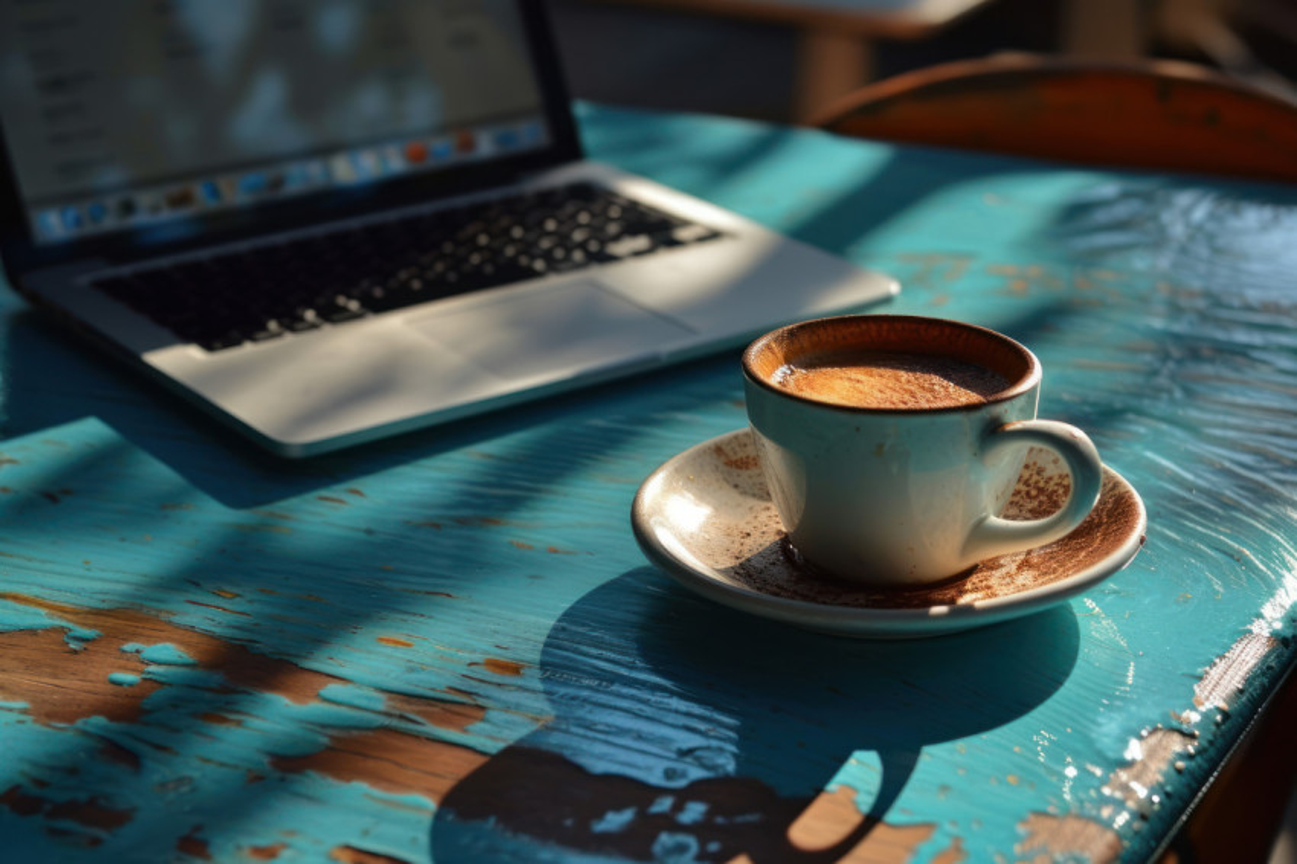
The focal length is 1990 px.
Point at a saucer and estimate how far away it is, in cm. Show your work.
Position in the image: (765, 580)
Endpoints: (637, 535), (1122, 567)
Size in the image = √((1122 - 637)² + (567 - 535)²) = 486 px
Physical size ≈ 13.4 cm
Depth = focal length · physical size / size in the image = 1990 · 13.4 / 486 = 54.9 cm
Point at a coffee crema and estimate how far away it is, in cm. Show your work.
Position in the image: (890, 380)
Endpoints: (771, 377), (1009, 383)
Size in the image = √((1009 - 771)² + (383 - 377)²) = 238 px
Physical size ≈ 6.7 cm
Depth = focal length · physical size / size in the image = 1990 · 6.7 / 238 = 56.0 cm
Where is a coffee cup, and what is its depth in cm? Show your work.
Position in the image: (905, 446)
Endpoints: (746, 397), (1097, 498)
Size in the image = √((1097 - 746)² + (498 - 397)²) = 365 px
Physical size ≈ 9.8 cm
Depth = focal length · physical size / size in the image = 1990 · 9.8 / 365 = 53.4 cm
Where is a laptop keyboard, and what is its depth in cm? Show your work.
Position in the image: (395, 266)
Endpoints: (102, 289), (711, 229)
Size in the image = √((711 - 102)² + (289 - 229)²) = 612 px
Physical size ≈ 24.3 cm
Depth = focal length · physical size / size in the image = 1990 · 24.3 / 612 = 79.0 cm
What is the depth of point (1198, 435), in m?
0.662
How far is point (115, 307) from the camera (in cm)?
74.4
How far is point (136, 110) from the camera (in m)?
0.810
